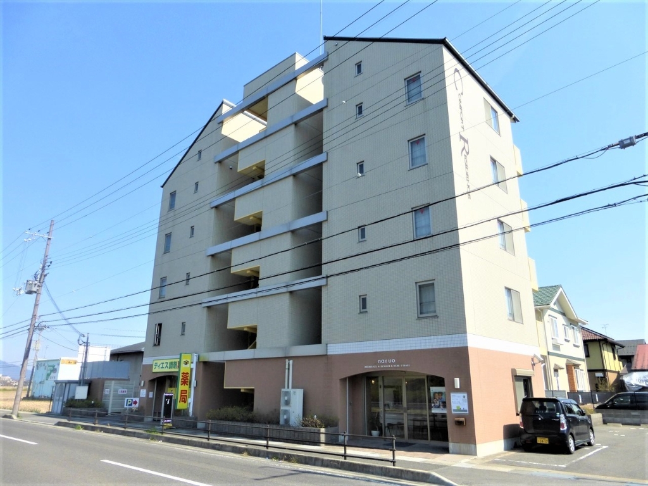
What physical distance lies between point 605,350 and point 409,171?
1452 inches

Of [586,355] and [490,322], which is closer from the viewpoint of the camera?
[490,322]

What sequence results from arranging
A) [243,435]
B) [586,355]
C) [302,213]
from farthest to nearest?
[586,355] > [302,213] > [243,435]

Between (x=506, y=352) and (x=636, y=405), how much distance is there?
48.7ft

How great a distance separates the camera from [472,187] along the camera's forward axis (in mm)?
19141

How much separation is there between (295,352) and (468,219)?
994 centimetres

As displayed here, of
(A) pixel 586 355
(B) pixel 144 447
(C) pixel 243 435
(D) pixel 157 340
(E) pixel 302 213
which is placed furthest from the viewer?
(A) pixel 586 355

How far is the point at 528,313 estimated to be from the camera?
2173 cm

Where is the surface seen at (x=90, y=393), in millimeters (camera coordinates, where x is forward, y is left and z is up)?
(36500, 19261, -12414)

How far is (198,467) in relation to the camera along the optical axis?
12148mm

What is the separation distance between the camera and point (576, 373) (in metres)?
34.7

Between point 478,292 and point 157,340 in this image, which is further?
point 157,340

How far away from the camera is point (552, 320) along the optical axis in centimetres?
3178

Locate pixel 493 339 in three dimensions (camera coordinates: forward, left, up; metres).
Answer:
(17.86, -6.87, -3.90)

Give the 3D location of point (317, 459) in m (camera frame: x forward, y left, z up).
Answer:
(13.29, 0.18, -6.50)

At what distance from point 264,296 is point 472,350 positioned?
11.8 metres

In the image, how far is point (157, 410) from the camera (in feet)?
98.4

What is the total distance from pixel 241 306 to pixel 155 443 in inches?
343

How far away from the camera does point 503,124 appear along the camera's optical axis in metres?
24.2

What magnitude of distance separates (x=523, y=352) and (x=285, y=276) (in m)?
12.0

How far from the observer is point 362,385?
19547 mm

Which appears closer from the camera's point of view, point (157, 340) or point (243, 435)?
point (243, 435)

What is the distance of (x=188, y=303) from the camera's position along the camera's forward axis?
2869 cm
